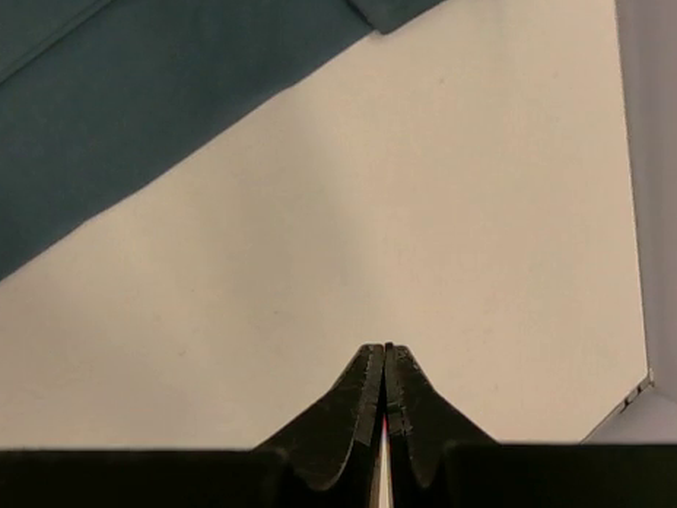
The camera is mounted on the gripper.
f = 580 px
[request] From this vantage point, how far off is the spot at pixel (104, 323) (cm)?
[reply] Approx. 35.5 centimetres.
[request] whether the spot at pixel (285, 245) is farther from the viewer than the spot at pixel (673, 139)
(Y/N)
[reply] N.
[request] depth from camera for the spot at pixel (575, 86)
Use cm.
[reply] Approx. 52.0 centimetres.
[request] Find the distance between the spot at pixel (420, 225) and the spot at pixel (575, 86). Use cm.
[reply] Approx. 20.9 centimetres.
